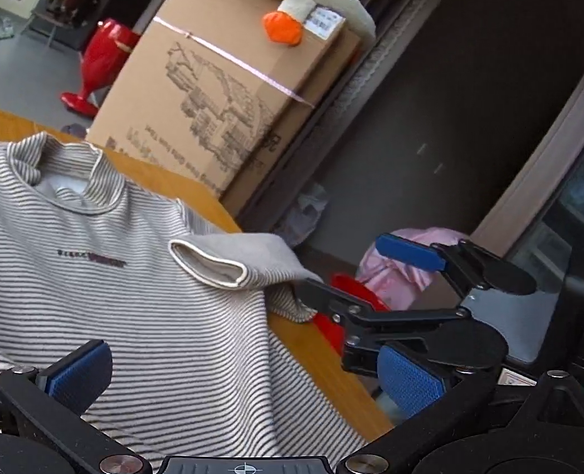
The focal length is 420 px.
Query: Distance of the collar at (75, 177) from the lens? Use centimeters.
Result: Approximately 33.0 centimeters.
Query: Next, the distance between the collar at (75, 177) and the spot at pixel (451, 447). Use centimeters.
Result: Approximately 35.6 centimeters.
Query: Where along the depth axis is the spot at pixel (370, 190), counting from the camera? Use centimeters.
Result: Approximately 229.7 centimeters.
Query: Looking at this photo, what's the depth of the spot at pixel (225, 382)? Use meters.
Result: Approximately 0.247 meters.
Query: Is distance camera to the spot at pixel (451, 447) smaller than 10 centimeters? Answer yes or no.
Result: Yes.
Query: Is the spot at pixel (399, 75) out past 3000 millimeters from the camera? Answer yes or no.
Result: No.
